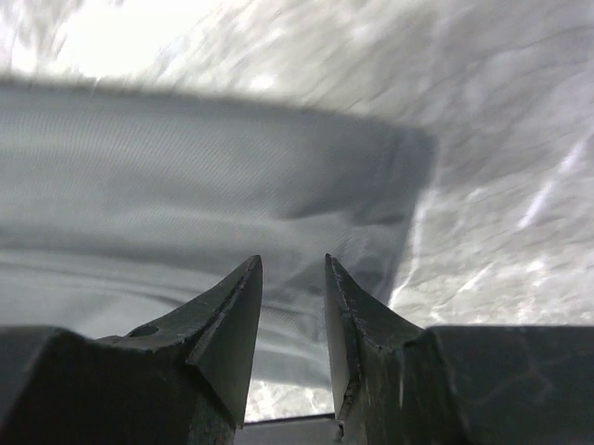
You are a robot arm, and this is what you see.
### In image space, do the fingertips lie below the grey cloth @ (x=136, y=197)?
yes

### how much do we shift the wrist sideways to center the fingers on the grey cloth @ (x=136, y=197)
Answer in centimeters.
left by 7.8 cm

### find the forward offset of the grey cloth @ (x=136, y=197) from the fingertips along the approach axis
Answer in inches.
1.6 in

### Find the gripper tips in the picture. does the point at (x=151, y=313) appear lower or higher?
lower

